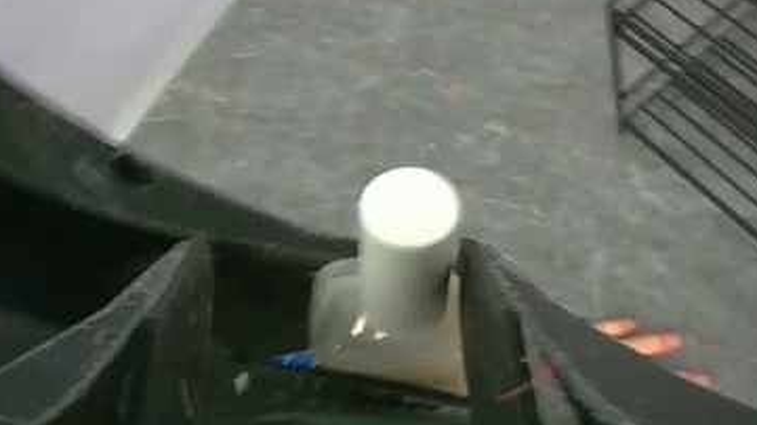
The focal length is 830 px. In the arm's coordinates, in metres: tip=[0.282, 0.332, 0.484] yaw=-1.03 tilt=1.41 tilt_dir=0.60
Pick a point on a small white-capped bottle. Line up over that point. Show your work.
Small white-capped bottle: at (383, 306)
Going straight down, the gripper lands at: (351, 276)
Offset right in the picture ≈ 0.009 m
Offset up in the picture ≈ -0.010 m
Picture right, in the arm's axes = (cos(yaw), sin(yaw)) = (cos(-1.03), sin(-1.03)) = (0.515, -0.857)
Picture up, in the arm's axes = (-sin(yaw), cos(yaw)) = (0.857, 0.515)
Move = offset right × picture right + offset up × picture up = 0.009 × (0.515, -0.857) + (-0.010) × (0.857, 0.515) = (-0.004, -0.013) m
New position = tip + move = (0.282, 0.332) + (-0.004, -0.013) = (0.278, 0.319) m
Length of the move = √((-0.004)² + (-0.013)²) = 0.014 m
Lined up to begin with (within 0.02 m)? 0.014 < 0.02, so yes
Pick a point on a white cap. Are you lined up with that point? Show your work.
White cap: at (406, 205)
Going straight down, the gripper lands at: (351, 276)
Offset right in the picture ≈ 0.018 m
Offset up in the picture ≈ -0.001 m
Picture right, in the arm's axes = (cos(yaw), sin(yaw)) = (cos(-1.03), sin(-1.03)) = (0.515, -0.857)
Picture up, in the arm's axes = (-sin(yaw), cos(yaw)) = (0.857, 0.515)
Move = offset right × picture right + offset up × picture up = 0.018 × (0.515, -0.857) + (-0.001) × (0.857, 0.515) = (0.008, -0.016) m
New position = tip + move = (0.282, 0.332) + (0.008, -0.016) = (0.290, 0.316) m
Length of the move = √(0.008² + (-0.016)²) = 0.018 m
Lined up (within 0.02 m)? 0.018 < 0.02, so yes
